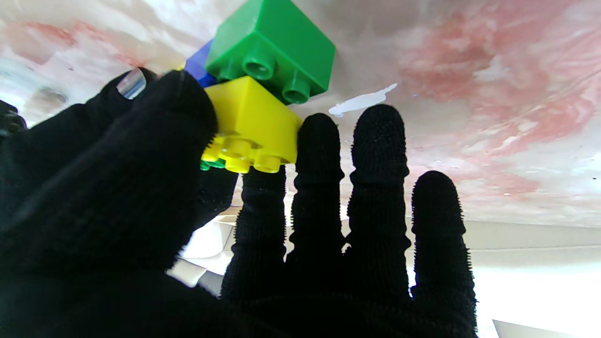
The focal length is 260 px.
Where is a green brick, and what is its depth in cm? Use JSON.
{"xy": [270, 46], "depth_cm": 7.8}
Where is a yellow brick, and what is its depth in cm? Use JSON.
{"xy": [259, 125], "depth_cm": 9.4}
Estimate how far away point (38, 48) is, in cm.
12.8
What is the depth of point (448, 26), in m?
0.08
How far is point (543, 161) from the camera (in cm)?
16.9
